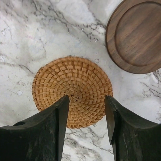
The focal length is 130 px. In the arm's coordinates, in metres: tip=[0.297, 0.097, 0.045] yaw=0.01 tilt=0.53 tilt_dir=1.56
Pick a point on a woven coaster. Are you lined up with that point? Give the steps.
Woven coaster: at (72, 84)
Where the gripper would land: (87, 88)
Error right in the image ≈ -0.019 m
Error up in the image ≈ 0.007 m
Image right, in the arm's axes = (cos(yaw), sin(yaw)) = (cos(0.01), sin(0.01)) = (1.000, 0.010)
Image up, in the arm's axes = (-sin(yaw), cos(yaw)) = (-0.010, 1.000)
Move = error right * image right + error up * image up = -0.019 * (1.000, 0.010) + 0.007 * (-0.010, 1.000) = (-0.019, 0.007) m
Target = tip + move = (0.297, 0.097) + (-0.019, 0.007) = (0.278, 0.104) m
Distance to move = sqrt((-0.019)^2 + 0.007^2) = 0.02025 m
Lined up (within 0.02 m)? 0.02025 >= 0.02, so no
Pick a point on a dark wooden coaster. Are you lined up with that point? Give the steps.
Dark wooden coaster: at (145, 35)
Where the gripper would land: (87, 88)
Error right in the image ≈ 0.067 m
Error up in the image ≈ 0.066 m
Image right, in the arm's axes = (cos(yaw), sin(yaw)) = (cos(0.01), sin(0.01)) = (1.000, 0.010)
Image up, in the arm's axes = (-sin(yaw), cos(yaw)) = (-0.010, 1.000)
Move = error right * image right + error up * image up = 0.067 * (1.000, 0.010) + 0.066 * (-0.010, 1.000) = (0.066, 0.067) m
Target = tip + move = (0.297, 0.097) + (0.066, 0.067) = (0.363, 0.164) m
Distance to move = sqrt(0.066^2 + 0.067^2) = 0.094 m
Lined up (within 0.02 m)? 0.094 >= 0.02, so no
